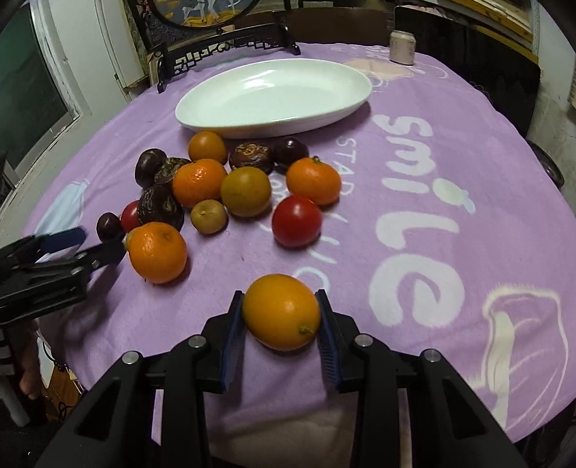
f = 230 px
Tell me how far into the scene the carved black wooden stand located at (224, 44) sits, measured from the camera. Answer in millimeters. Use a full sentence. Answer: Relative to the camera, the carved black wooden stand located at (224, 44) sits at a depth of 470mm.
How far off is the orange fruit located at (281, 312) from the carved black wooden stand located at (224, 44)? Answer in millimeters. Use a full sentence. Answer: The carved black wooden stand located at (224, 44) and the orange fruit located at (281, 312) sit about 697mm from each other.
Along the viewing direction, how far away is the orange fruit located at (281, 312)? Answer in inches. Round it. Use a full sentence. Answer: Seen from the camera, the orange fruit located at (281, 312) lies at a depth of 4in.
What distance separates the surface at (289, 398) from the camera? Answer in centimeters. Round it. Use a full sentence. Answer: The range from the camera to the surface at (289, 398) is 10cm.
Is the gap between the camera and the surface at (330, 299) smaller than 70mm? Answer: no
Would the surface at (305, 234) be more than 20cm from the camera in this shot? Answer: no
